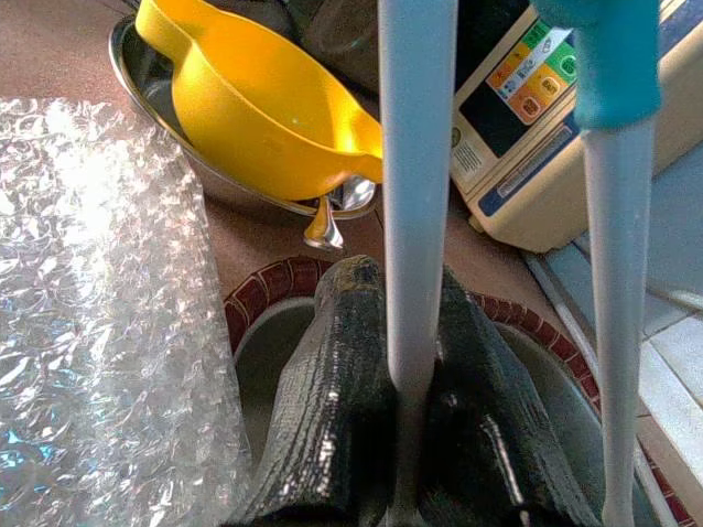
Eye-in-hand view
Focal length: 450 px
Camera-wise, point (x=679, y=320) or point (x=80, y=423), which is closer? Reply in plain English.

Looking at point (x=679, y=320) and point (x=80, y=423), the camera sits closer to point (x=80, y=423).

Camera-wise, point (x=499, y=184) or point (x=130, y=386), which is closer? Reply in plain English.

Looking at point (x=499, y=184) and point (x=130, y=386), the camera sits closer to point (x=130, y=386).

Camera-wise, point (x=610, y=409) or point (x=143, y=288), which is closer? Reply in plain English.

Looking at point (x=610, y=409) and point (x=143, y=288), the camera sits closer to point (x=610, y=409).

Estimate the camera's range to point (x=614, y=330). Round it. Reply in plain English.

The distance between the lens and point (x=614, y=330) is 0.07 m.

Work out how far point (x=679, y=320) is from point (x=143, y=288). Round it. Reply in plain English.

The distance of point (x=679, y=320) from point (x=143, y=288) is about 0.43 m.

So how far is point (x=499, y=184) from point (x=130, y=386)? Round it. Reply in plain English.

The straight-line distance between point (x=499, y=184) and point (x=130, y=386) is 0.31 m.

